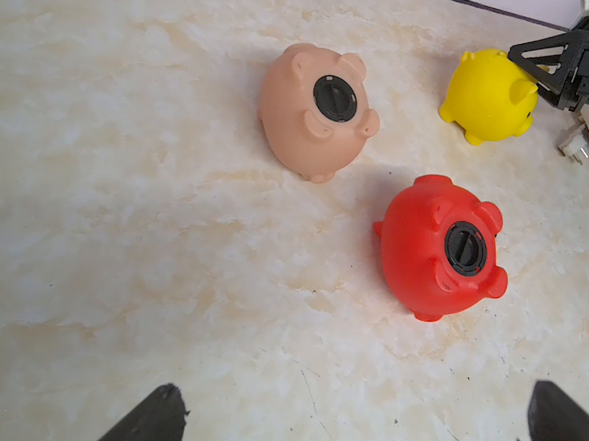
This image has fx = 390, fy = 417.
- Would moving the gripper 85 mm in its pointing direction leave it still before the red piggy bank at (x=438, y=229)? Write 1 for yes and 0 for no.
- 1
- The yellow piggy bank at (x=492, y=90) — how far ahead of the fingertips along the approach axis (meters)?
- Around 0.402 m to go.
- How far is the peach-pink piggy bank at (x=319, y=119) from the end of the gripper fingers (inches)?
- Approximately 10.2 in.
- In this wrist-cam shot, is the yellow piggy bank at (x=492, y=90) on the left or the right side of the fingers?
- Right, I think.
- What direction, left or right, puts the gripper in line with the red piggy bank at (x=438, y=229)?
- Looks like right.
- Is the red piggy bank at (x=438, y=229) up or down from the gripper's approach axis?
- The gripper should go down.
